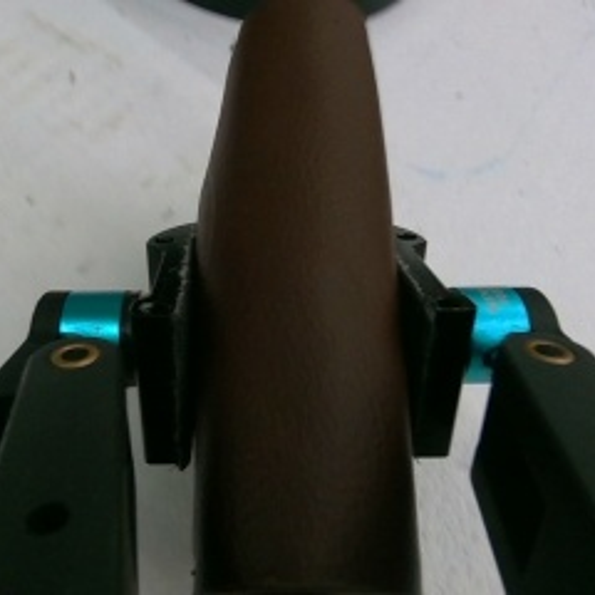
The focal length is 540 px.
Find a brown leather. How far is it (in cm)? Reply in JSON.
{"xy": [306, 529], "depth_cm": 6.8}
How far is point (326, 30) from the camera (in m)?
0.110
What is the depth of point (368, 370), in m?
0.080
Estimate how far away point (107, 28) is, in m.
0.217
